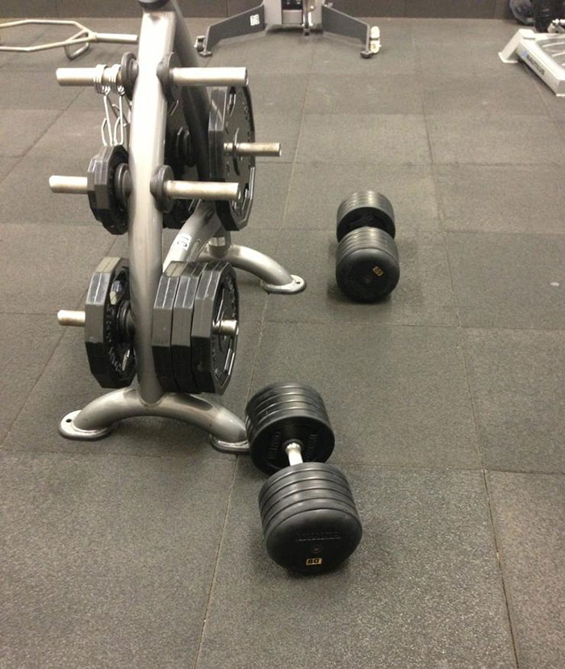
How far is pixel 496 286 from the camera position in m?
2.30

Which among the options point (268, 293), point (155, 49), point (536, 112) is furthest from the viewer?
point (536, 112)

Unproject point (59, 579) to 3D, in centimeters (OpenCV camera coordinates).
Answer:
(-54, 59, 149)

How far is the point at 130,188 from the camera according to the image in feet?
5.08

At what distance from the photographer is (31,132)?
3.35m

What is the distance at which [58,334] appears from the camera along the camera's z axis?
2.18 meters

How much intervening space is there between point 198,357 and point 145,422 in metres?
0.47

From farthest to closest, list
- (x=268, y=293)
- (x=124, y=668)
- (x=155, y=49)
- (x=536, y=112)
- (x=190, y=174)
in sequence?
(x=536, y=112), (x=268, y=293), (x=190, y=174), (x=155, y=49), (x=124, y=668)

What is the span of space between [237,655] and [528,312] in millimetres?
1502

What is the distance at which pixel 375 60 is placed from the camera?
4.04m

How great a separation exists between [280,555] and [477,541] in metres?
0.51

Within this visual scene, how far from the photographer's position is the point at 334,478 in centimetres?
144

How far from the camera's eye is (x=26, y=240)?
261cm

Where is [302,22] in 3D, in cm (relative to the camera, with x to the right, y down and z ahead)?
(14, -217, 429)

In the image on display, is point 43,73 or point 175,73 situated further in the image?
point 43,73

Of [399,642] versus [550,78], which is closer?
[399,642]

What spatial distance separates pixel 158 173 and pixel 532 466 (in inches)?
49.9

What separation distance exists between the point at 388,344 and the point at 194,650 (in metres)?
1.13

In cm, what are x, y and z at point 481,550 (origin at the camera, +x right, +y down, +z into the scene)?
(49, 53, 152)

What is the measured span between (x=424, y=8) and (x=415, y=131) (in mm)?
1825

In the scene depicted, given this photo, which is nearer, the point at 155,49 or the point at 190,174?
the point at 155,49

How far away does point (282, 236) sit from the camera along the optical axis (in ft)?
8.52

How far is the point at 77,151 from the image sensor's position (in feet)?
10.4
